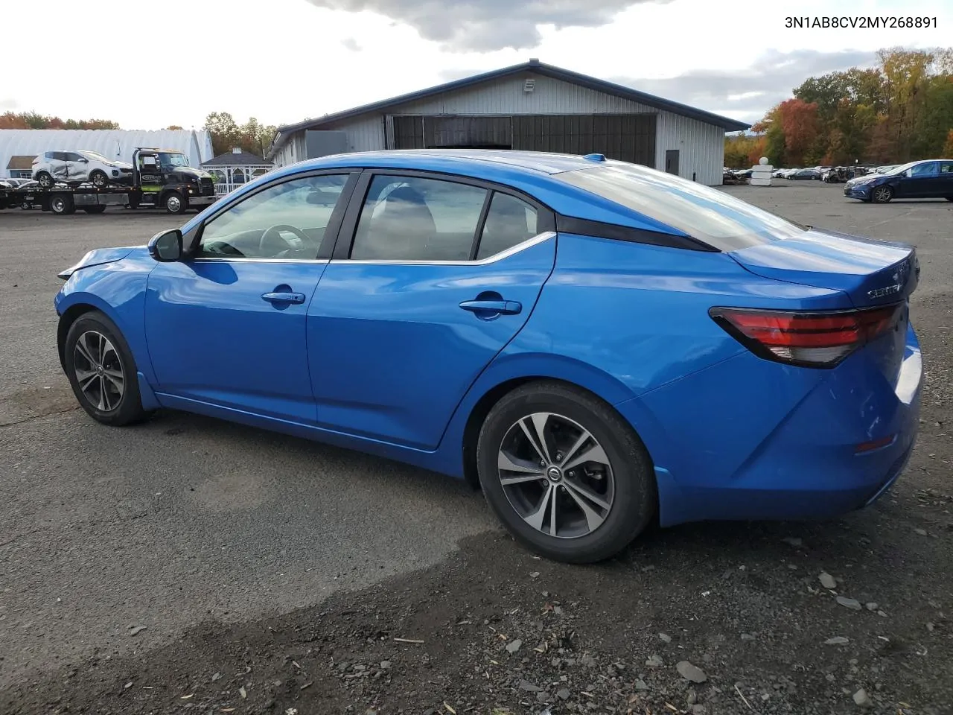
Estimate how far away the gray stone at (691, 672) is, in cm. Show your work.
Opposite edges: (676, 664), (705, 681)
True size: about 10.6 cm
Apparent size = sqrt((705 - 676)^2 + (681 - 664)^2) = 34 px
Focal length: about 780 px
Distance = focal length * true size / apparent size = 780 * 10.6 / 34 = 243.2 cm
